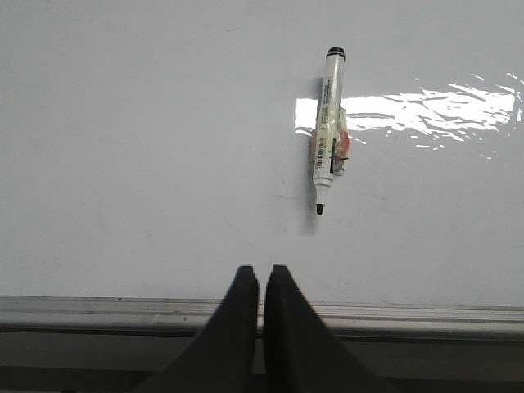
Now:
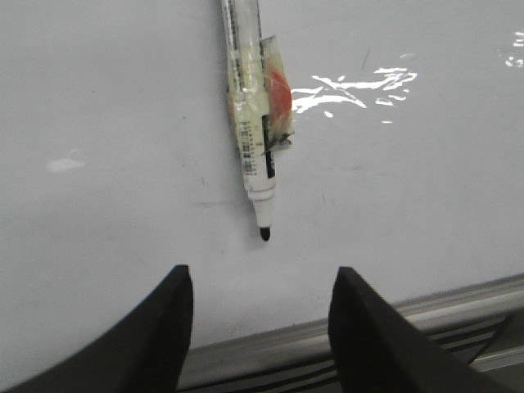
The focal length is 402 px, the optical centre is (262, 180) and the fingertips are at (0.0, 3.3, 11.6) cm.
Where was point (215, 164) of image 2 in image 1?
[294, 175]
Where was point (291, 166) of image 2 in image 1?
[341, 187]
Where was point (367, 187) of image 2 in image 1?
[389, 212]
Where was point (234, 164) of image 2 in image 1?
[306, 176]
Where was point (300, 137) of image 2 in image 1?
[349, 172]
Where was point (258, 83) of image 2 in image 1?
[335, 120]
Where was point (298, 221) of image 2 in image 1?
[339, 223]
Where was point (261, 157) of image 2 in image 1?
[328, 158]
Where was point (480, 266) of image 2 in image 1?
[467, 288]
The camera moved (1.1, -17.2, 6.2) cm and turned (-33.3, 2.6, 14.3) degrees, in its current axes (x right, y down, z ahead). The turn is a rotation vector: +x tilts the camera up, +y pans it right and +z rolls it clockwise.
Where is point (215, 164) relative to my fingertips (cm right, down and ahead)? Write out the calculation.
Same point in image 1: (294, 175)
Lens distortion: small
Corrected for the turn = (294, 175) rotated by (33.3, -2.6, -14.3) degrees = (243, -96)
Parallax in y = -96 − 164 = -260 px
Pixels from centre = -96 − 180 = -276 px
Depth = (focal length × move down − pixels from centre × move ahead) / parallax = (402 × (-17.2) − (-276) × 6.2) / (-260) = (-6914.4 − (-1711.2)) / (-260) = -5203.2 / (-260) = 20.0 cm
Right of the camera = (x − centre x) × depth / focal length = (215 − 262) × 20.0 / 402 = -2.3 cm
Down from the camera = (y − centre y) × depth / focal length = (164 − 180) × 20.0 / 402 = -0.8 cm
Offset = (right, down, depth) − fingertips = (-2.3, -0.8, 20.0) − (0.0, 3.3, 11.6) = (-2.3, -4.1, 8.4) cm
Between the fingers? no
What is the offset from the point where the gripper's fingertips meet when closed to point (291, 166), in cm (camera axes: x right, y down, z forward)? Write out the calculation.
Same point in image 1: (341, 187)
Lens distortion: small
Corrected for the turn = (341, 187) rotated by (33.3, -2.6, -14.3) degrees = (301, -94)
Parallax in y = -94 − 166 = -260 px
Pixels from centre = -94 − 180 = -274 px
Depth = (focal length × move down − pixels from centre × move ahead) / parallax = (402 × (-17.2) − (-274) × 6.2) / (-260) = (-6914.4 − (-1698.8)) / (-260) = -5215.6 / (-260) = 20.1 cm
Right of the camera = (x − centre x) × depth / focal length = (291 − 262) × 20.1 / 402 = 1.5 cm
Down from the camera = (y − centre y) × depth / focal length = (166 − 180) × 20.1 / 402 = -0.7 cm
Offset = (right, down, depth) − fingertips = (1.5, -0.7, 20.1) − (0.0, 3.3, 11.6) = (1.5, -4.0, 8.5) cm
Between the fingers? no
